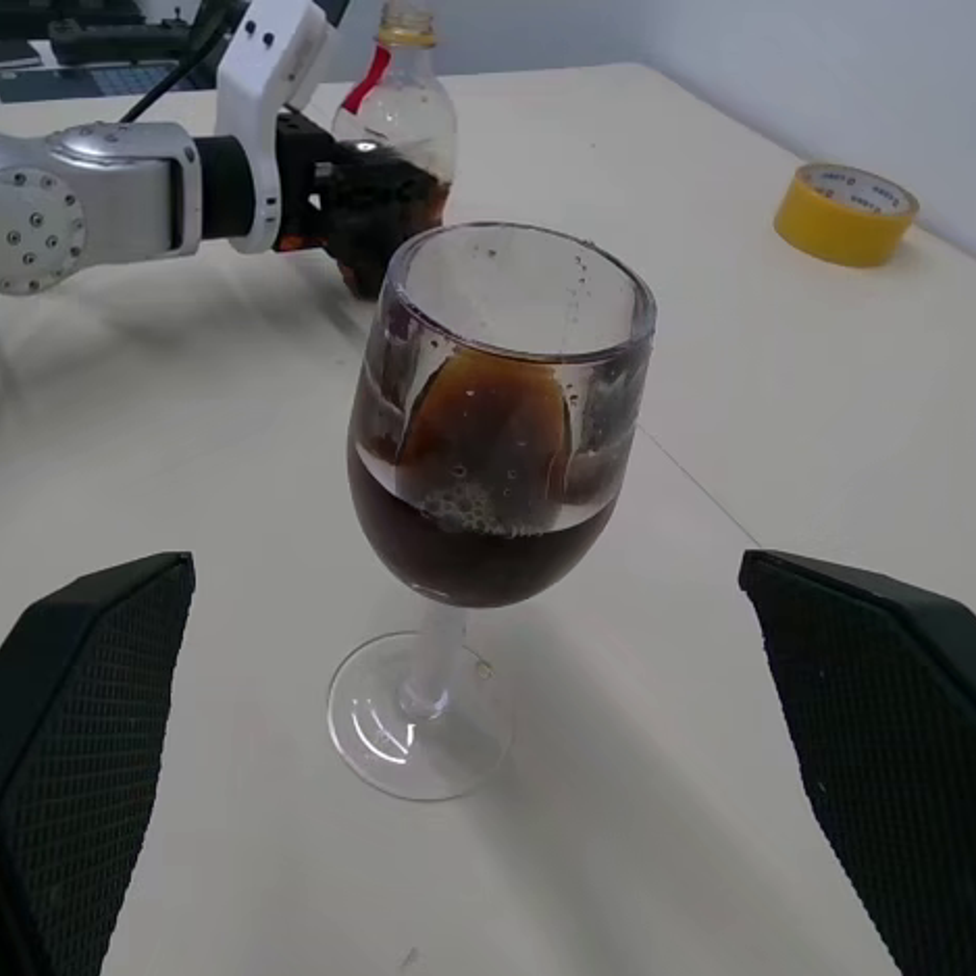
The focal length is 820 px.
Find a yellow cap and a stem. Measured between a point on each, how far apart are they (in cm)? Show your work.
Yellow cap: at (845, 217), depth ≈ 55.7 cm
Stem: at (425, 696), depth ≈ 29.0 cm
Gap across the image ≈ 40.1 cm
Depth gap = 55.7 - 29.0 = 26.7 cm
Total distance = √(gap across the image² + depth gap²) = √(40.1² + 26.7²) = 48.2 cm
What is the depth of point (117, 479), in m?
0.360
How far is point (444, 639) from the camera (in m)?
0.275
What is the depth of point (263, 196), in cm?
40.6
